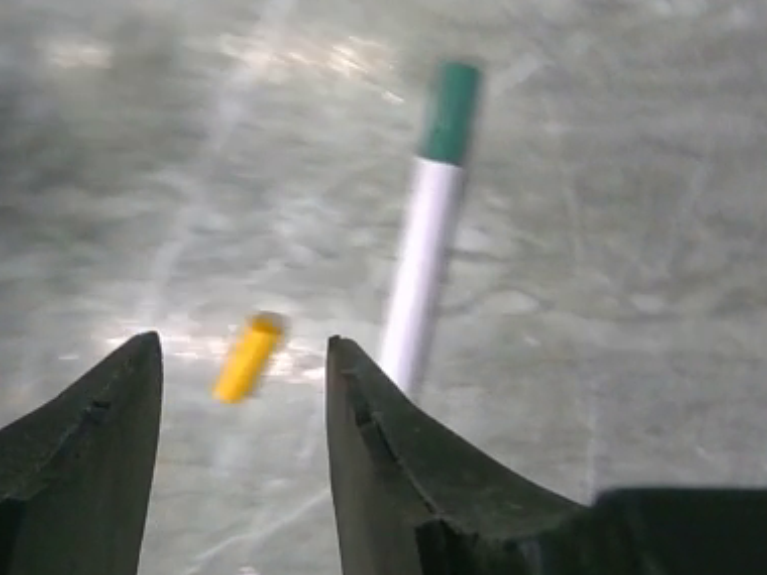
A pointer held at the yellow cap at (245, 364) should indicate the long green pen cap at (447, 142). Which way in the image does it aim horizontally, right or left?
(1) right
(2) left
1
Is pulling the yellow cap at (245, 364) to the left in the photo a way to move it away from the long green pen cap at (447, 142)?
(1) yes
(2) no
1
